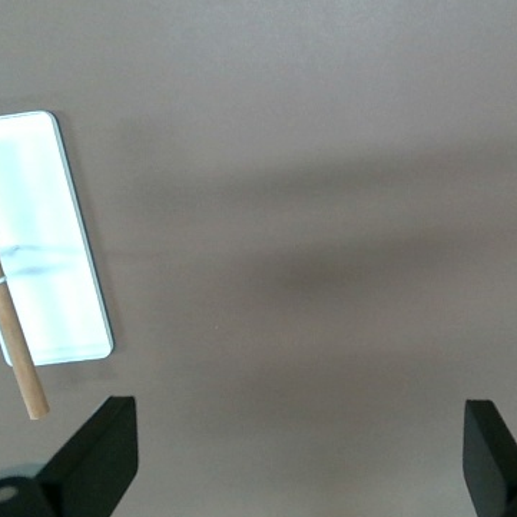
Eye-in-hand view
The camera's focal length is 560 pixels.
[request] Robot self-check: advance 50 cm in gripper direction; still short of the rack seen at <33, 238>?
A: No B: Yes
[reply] A
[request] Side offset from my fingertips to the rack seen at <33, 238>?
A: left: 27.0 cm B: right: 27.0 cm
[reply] A
